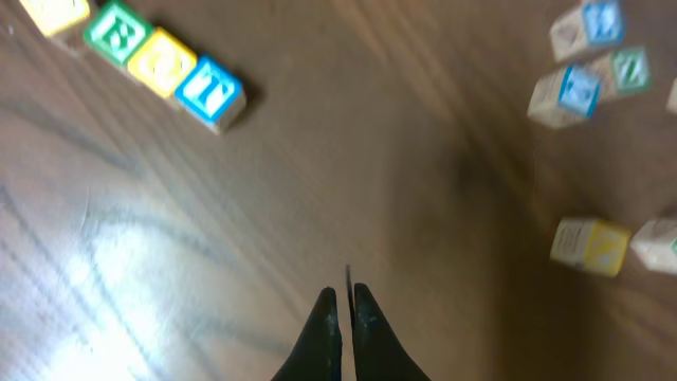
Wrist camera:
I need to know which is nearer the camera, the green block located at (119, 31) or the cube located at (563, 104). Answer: the green block
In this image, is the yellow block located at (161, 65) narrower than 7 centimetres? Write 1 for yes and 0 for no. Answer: 1
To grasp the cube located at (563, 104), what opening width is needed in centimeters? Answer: 4.3 centimetres
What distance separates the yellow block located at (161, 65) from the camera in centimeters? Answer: 20.1 centimetres
